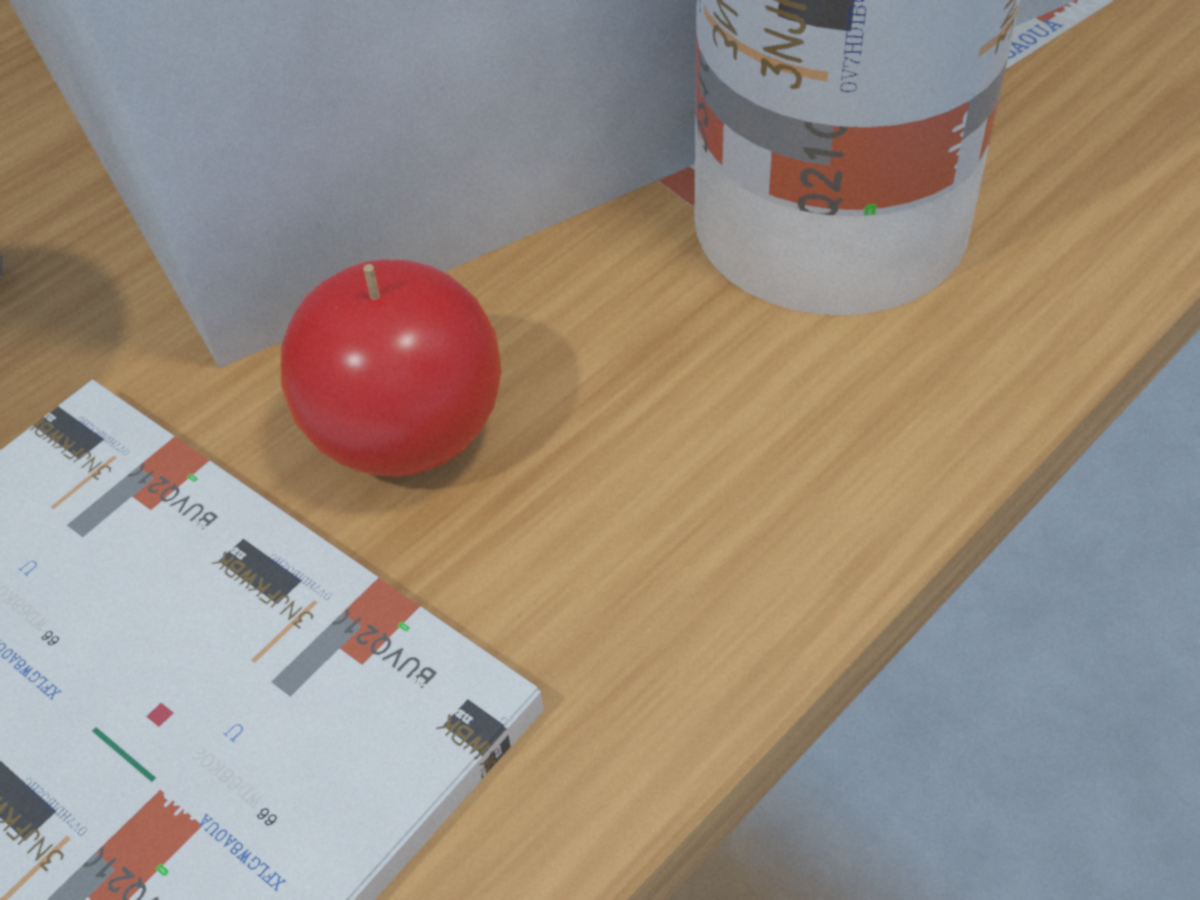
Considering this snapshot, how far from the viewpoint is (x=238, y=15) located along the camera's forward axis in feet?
1.163

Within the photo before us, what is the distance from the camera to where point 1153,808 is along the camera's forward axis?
105.9 cm

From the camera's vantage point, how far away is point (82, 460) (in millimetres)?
397

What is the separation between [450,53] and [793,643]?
0.612 ft

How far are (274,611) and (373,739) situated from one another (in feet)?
0.153

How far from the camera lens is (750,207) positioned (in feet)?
1.359

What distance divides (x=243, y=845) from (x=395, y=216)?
19.1 centimetres

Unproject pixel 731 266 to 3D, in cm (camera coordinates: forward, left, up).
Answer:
(43.9, -4.0, 5.6)

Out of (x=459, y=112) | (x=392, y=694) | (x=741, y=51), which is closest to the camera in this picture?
(x=392, y=694)

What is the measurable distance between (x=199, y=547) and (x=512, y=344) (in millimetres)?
113

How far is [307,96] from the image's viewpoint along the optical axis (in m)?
0.381

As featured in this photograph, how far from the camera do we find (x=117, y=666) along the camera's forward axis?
355 mm

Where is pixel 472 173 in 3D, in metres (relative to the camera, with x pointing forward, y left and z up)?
(0.430, 0.038, 0.083)

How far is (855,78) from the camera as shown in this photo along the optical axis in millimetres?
366

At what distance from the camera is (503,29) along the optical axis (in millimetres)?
400

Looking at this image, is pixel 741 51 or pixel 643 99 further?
pixel 643 99

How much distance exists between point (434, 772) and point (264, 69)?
7.23 inches

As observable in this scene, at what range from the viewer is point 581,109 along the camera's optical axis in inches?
17.17

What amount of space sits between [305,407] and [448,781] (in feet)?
0.345

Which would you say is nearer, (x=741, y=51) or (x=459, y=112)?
(x=741, y=51)

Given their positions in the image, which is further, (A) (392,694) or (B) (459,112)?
(B) (459,112)

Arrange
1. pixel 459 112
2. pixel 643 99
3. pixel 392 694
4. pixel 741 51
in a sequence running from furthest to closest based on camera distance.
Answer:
pixel 643 99 → pixel 459 112 → pixel 741 51 → pixel 392 694

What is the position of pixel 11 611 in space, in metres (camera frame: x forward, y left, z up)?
(0.366, 0.151, -0.041)
